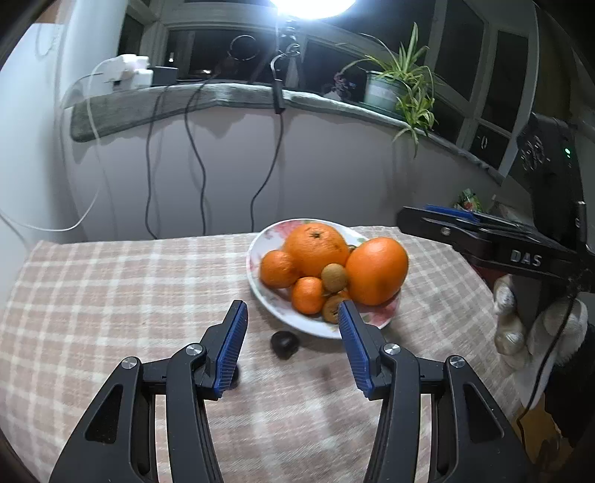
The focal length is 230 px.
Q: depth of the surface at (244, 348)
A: 19.2cm
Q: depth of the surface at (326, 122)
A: 41.4cm
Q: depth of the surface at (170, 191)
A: 41.3cm
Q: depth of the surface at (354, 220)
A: 62.2cm
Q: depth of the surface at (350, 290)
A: 22.2cm
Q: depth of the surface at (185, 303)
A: 21.3cm
